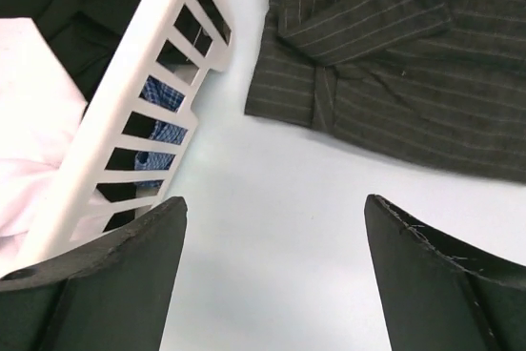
(1) How far must you still advance to be level with the black pinstriped cloth shirt at (433, 57), in centimeters?
Solution: About 15.2 centimeters
(2) Align with the black pinstriped cloth shirt at (433, 57): left or right?
Solution: Right
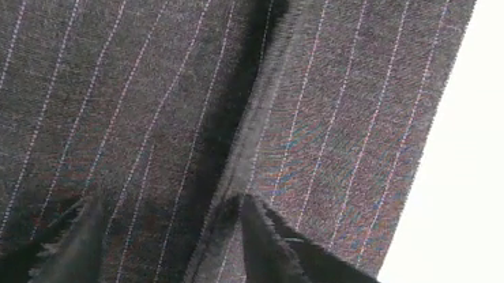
(3) How far must you still advance to be level with the pinstriped cloth at (3, 15), in centimeters?
Solution: About 2.0 centimeters
(4) Align with the pinstriped cloth at (3, 15): left or right?
Solution: Left
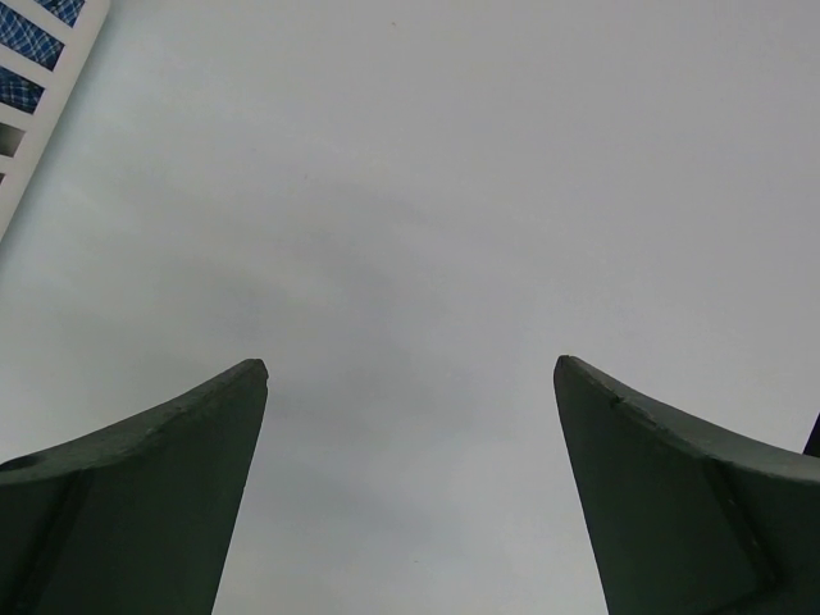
(5) How far must you still advance to be level with the striped cloth at (30, 90), in centimeters?
Solution: About 14.0 centimeters
(6) Align with the striped cloth at (30, 90): left or right?
Solution: Left
